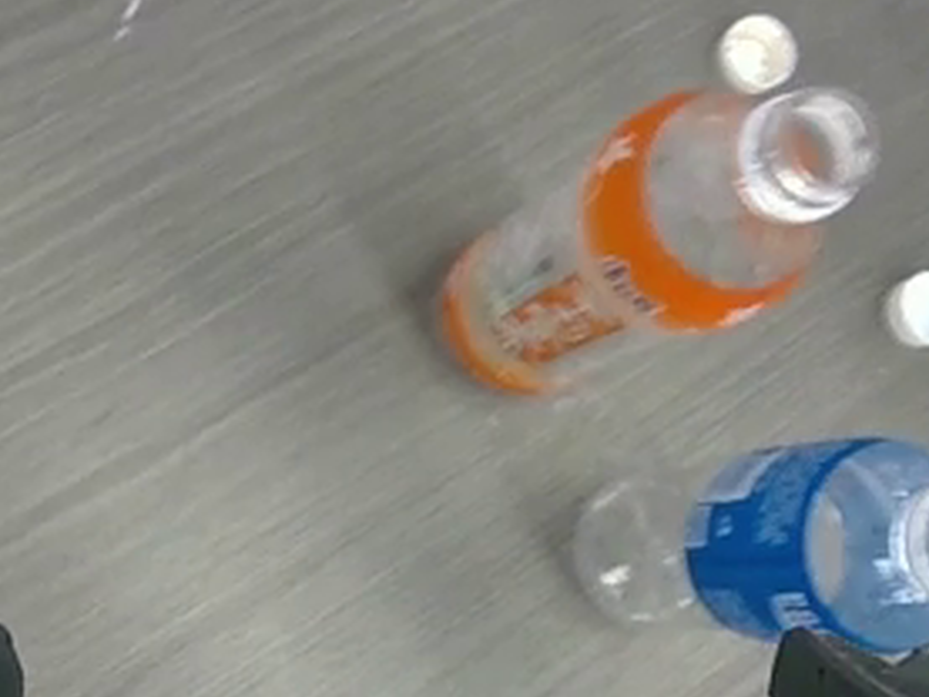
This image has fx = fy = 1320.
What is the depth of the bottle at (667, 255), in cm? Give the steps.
Actual span ≈ 5.8 cm
Edges: (621, 129), (695, 331)
Span in the image = √((695 − 621)² + (331 − 129)²) = 215 px
Depth = focal length × actual span / span in the image = 1320 × 5.8 / 215 = 35.6 cm
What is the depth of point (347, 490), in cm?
49.2
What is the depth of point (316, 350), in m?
0.493
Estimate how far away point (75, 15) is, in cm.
47.8
